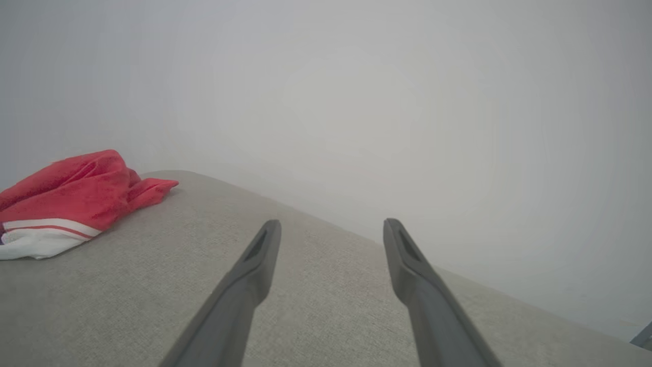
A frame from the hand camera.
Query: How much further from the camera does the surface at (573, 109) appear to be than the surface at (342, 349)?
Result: 121 millimetres
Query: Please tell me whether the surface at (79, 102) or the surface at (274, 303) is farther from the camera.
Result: the surface at (79, 102)
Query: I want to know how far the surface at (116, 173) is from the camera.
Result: 356 millimetres
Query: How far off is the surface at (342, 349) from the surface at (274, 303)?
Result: 81 millimetres
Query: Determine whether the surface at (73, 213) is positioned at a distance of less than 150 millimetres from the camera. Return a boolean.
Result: false
